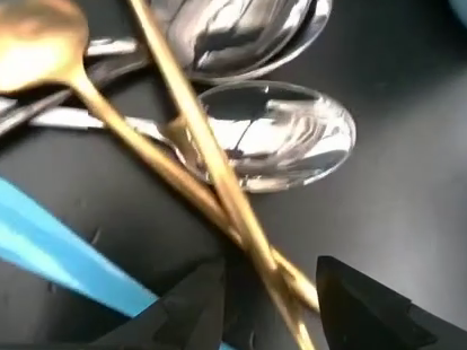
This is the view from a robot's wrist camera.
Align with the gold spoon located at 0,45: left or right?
Left

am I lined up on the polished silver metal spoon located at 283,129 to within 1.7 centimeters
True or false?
False

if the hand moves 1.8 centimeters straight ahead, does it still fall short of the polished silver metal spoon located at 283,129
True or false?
False

